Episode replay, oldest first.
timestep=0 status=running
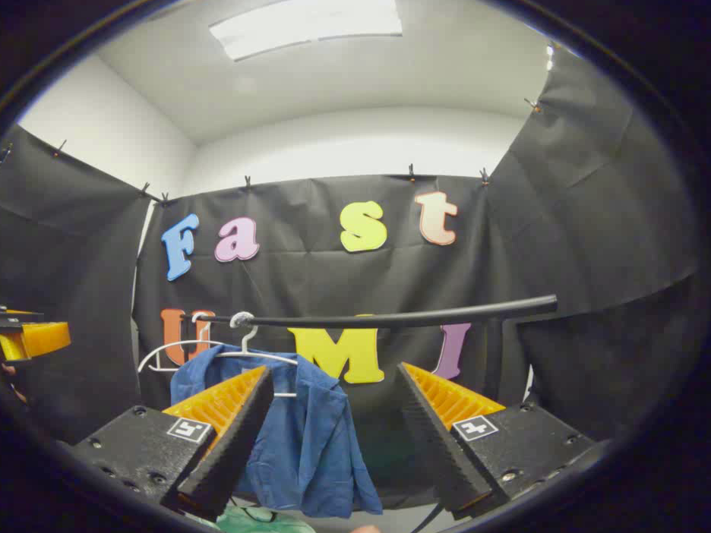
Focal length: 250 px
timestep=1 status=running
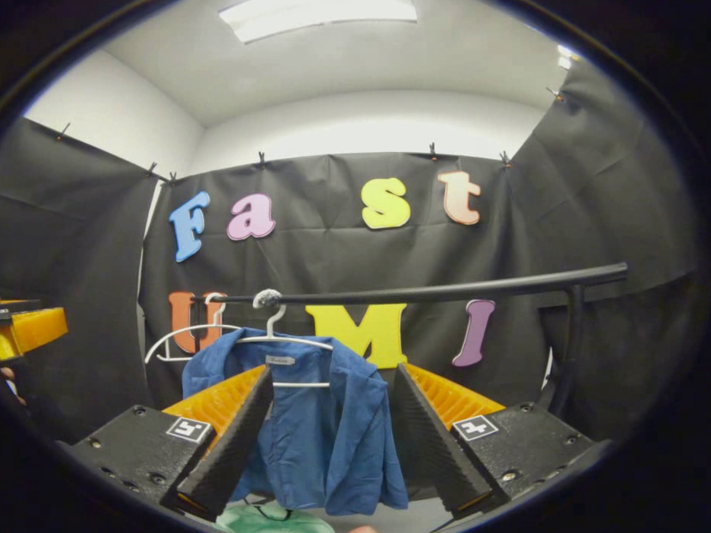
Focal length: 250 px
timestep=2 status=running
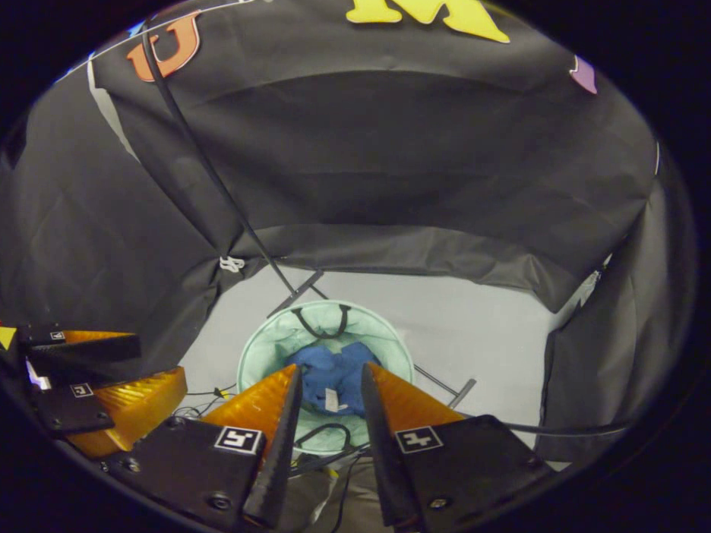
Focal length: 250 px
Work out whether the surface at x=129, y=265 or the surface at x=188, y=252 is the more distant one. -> The surface at x=188, y=252.
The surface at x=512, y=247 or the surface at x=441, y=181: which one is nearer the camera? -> The surface at x=441, y=181.
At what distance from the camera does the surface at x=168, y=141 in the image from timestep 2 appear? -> Approx. 0.443 meters.
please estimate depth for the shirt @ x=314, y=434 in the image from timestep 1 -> Approx. 0.356 meters.
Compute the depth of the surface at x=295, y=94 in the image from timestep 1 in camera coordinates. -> Approx. 1.834 meters.
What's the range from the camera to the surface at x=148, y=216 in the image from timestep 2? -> Approx. 0.607 meters.
